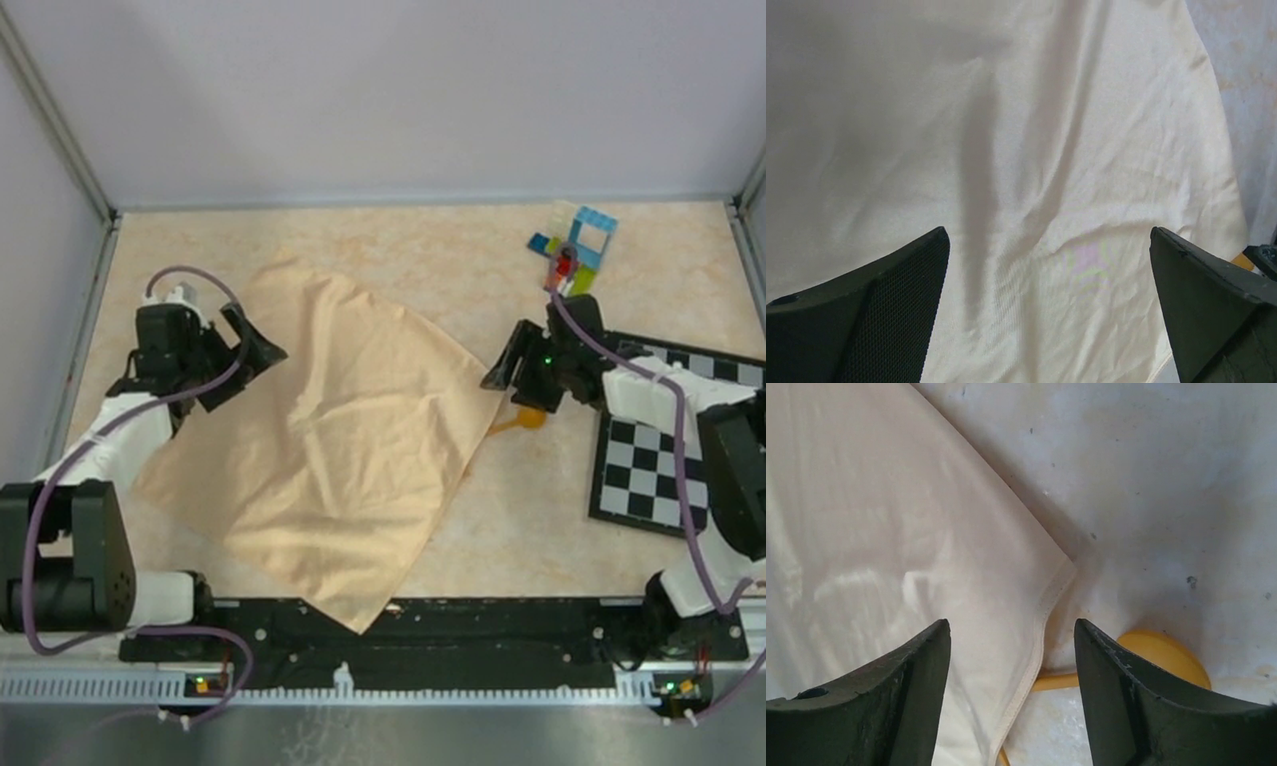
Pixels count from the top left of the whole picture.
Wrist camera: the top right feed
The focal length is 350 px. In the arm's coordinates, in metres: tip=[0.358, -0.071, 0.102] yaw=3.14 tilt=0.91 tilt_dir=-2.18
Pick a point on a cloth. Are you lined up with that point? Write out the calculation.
Cloth: pixel (986, 143)
Going straight down, the gripper lands at: (968, 203)
Error right in the picture ≈ 0.012 m
Error up in the picture ≈ 0.037 m
Picture right, in the arm's axes = (cos(yaw), sin(yaw)) = (cos(3.14), sin(3.14)) = (-1.000, 0.002)
Picture up, in the arm's axes = (-sin(yaw), cos(yaw)) = (-0.002, -1.000)
Move = error right · picture right + error up · picture up = 0.012 · (-1.000, 0.002) + 0.037 · (-0.002, -1.000) = (-0.012, -0.037) m
Goal = tip + move = (0.358, -0.071) + (-0.012, -0.037) = (0.346, -0.108) m
Distance to move = √((-0.012)² + (-0.037)²) = 0.039 m
Lined up (within 0.02 m)? 0.039 ≥ 0.02, so no
